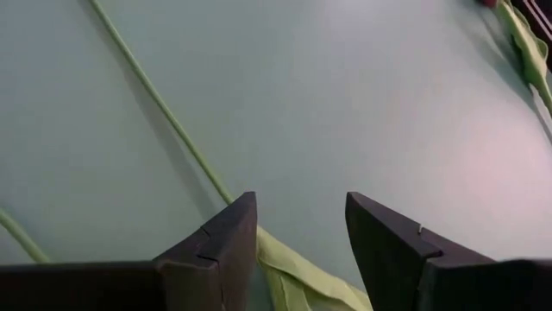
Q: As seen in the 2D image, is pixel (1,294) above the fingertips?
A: No.
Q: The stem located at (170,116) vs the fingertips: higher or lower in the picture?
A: Higher.
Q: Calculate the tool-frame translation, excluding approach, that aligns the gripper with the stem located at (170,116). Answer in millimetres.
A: Left by 72 millimetres, up by 22 millimetres.
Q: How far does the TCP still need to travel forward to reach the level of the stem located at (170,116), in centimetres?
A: 5.5 centimetres.
